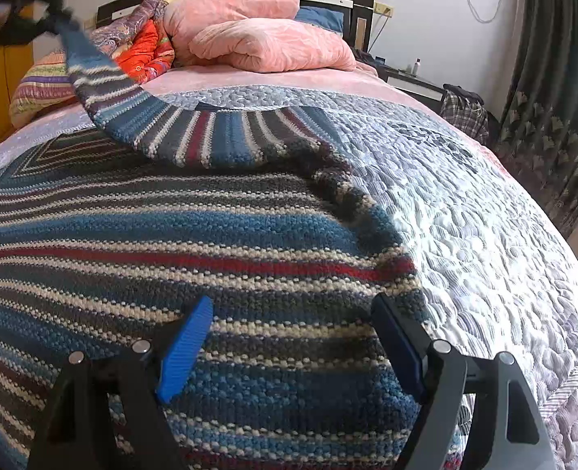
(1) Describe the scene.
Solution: A striped knitted garment in blue, black, cream and dark red is spread out on a bed with a pale quilted cover, and part of it is being lifted at the upper left. Pink bedding and a pile of colorful fabric lie farther back, with a dark patterned curtain on the right. Two dark gripper fingers, one with a blue inner surface, reach in from the bottom.
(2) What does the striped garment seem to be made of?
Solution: Knitted yarn
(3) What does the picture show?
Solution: A gripper is positioned over a striped knitted garment lying on a bed.
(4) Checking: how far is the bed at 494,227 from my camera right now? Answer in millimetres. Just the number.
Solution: 226
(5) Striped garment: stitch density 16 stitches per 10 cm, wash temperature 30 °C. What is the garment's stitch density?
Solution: 16 stitches per 10 cm
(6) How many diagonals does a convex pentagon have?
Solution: A convex pentagon has five diagonals.
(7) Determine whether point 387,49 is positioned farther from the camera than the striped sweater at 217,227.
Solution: yes
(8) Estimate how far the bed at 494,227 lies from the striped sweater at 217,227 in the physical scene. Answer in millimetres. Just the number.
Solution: 302
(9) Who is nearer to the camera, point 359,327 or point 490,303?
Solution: point 359,327
